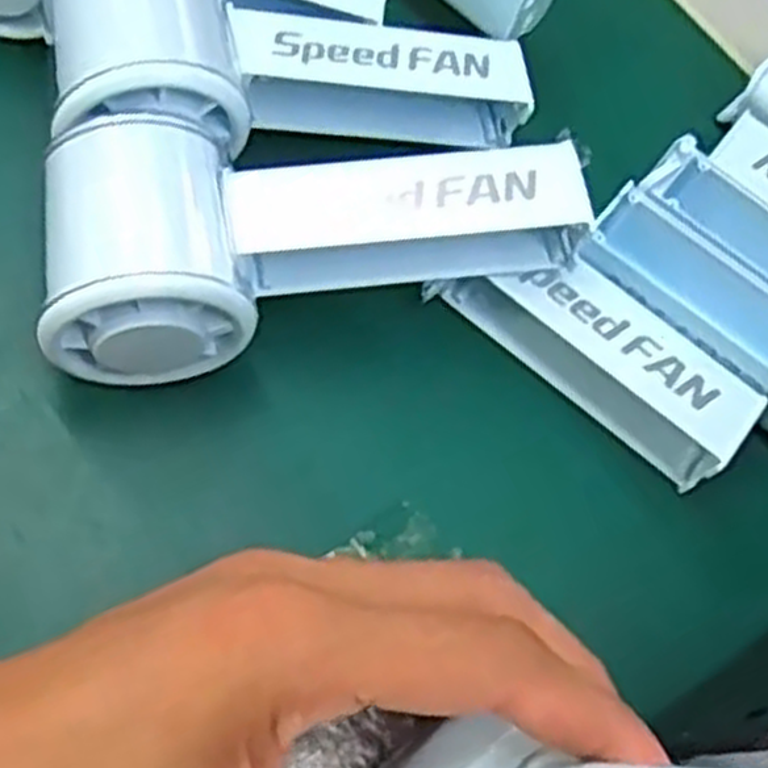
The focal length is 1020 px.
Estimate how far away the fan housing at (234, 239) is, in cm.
29.0
